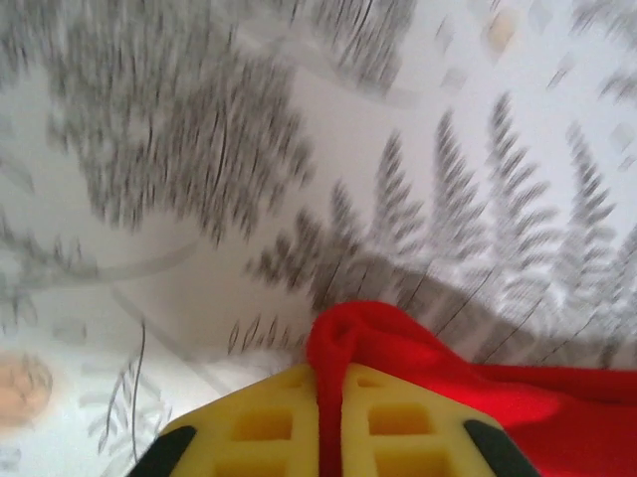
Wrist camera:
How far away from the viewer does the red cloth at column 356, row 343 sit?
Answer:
Roughly 10.6 cm from the viewpoint.
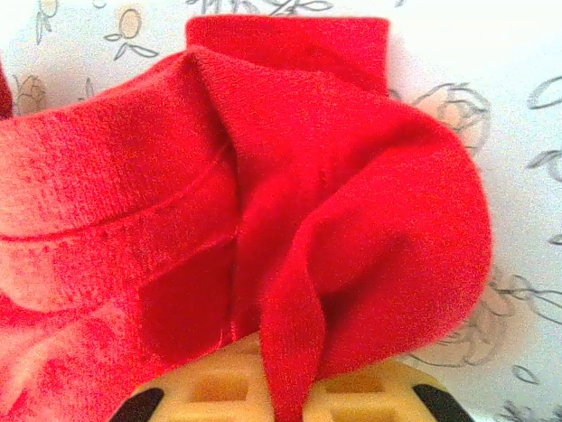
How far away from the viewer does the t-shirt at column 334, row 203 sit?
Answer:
Roughly 7.2 cm from the viewpoint.
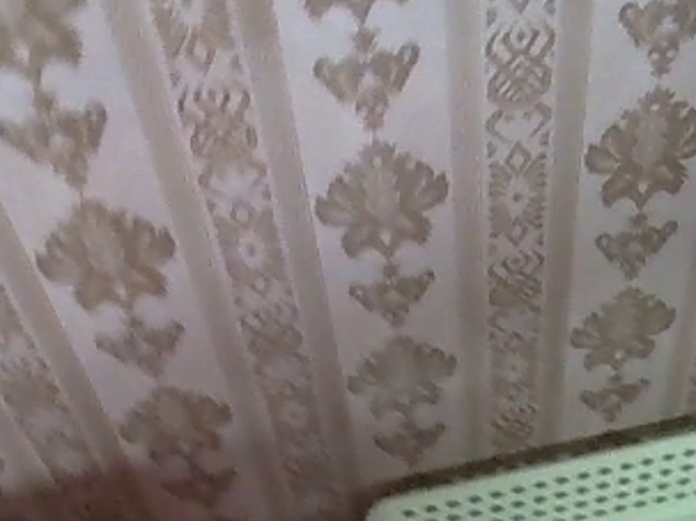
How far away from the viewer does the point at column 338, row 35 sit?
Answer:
Roughly 40.0 cm from the viewpoint.
